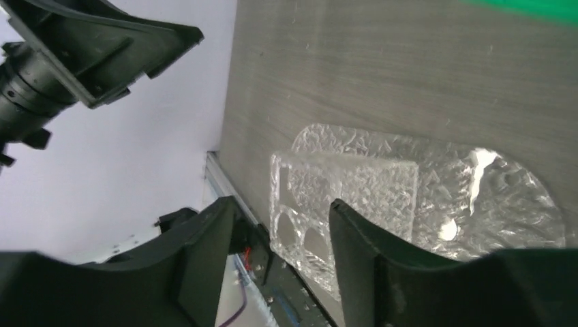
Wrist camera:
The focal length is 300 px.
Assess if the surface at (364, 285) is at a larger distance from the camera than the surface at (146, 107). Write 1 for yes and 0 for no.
0
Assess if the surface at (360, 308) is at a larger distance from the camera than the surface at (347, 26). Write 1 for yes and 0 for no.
0
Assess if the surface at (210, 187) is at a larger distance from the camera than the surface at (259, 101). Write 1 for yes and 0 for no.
1
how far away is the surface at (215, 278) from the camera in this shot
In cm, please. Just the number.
11.2
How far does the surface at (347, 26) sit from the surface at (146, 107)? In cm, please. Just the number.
52.3
